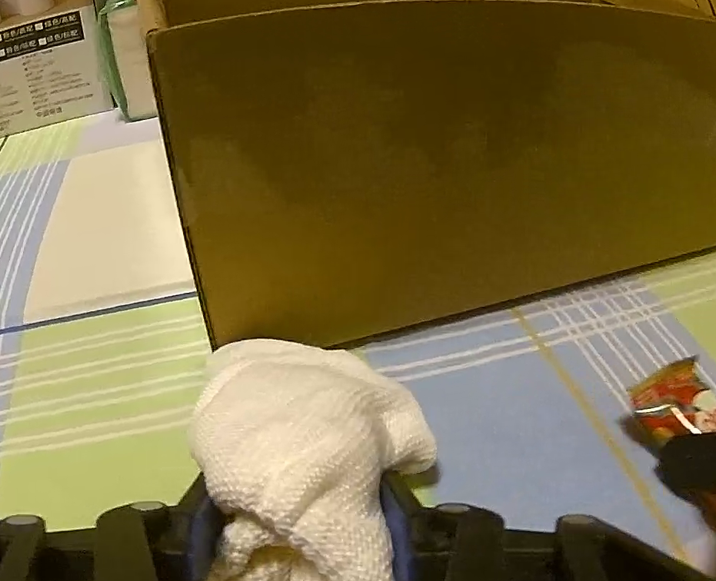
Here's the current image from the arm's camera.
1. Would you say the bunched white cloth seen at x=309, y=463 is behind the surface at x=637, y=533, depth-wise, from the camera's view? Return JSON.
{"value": false}
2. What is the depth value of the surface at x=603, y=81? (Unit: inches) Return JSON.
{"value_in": 7.1}
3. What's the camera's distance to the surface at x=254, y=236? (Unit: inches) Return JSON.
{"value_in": 6.9}
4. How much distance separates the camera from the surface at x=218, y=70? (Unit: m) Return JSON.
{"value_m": 0.138}
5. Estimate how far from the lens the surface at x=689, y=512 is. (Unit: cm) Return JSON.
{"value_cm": 16.3}
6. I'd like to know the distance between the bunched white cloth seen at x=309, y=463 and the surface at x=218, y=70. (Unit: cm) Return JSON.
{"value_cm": 9.9}
